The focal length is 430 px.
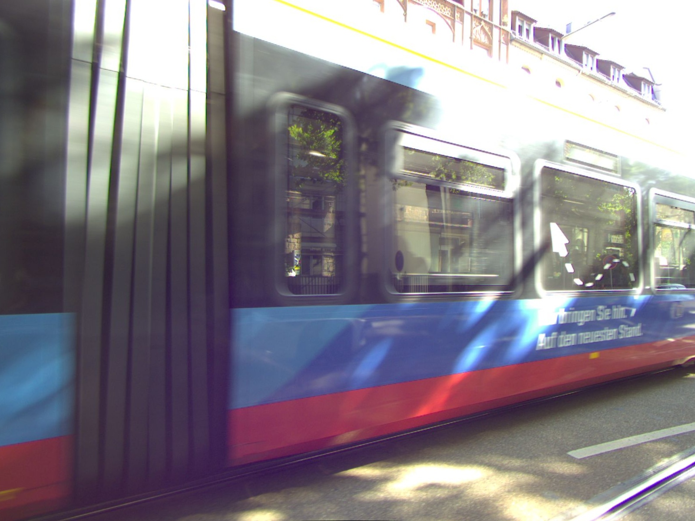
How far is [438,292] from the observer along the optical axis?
326 cm

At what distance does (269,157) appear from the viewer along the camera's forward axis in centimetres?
273

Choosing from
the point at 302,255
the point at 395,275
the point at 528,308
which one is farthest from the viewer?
the point at 528,308

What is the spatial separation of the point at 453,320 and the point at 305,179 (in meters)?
1.60

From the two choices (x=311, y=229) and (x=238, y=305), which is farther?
(x=311, y=229)

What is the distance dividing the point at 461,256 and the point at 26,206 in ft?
11.1

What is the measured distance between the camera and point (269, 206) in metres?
2.74

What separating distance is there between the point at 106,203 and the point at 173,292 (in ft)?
1.75

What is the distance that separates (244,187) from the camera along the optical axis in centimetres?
267

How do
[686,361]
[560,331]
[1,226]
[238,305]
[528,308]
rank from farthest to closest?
[686,361] > [560,331] > [528,308] > [238,305] > [1,226]

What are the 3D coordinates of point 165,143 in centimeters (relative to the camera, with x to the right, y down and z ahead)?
(-95, -58, 225)

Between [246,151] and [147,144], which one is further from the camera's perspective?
[246,151]

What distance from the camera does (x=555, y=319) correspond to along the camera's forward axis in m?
4.17

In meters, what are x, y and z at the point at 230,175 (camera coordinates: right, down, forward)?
(-0.72, -0.50, 2.64)

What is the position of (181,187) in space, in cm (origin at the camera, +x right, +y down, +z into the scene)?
(-90, -38, 232)

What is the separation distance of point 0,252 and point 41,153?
0.47 metres

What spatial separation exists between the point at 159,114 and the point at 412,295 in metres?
1.95

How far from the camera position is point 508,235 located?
7.45 meters

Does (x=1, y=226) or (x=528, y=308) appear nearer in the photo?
(x=1, y=226)

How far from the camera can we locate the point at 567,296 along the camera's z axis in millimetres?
4282

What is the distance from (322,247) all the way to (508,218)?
17.9 ft

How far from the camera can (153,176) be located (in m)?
2.25

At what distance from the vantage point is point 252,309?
9.09 feet
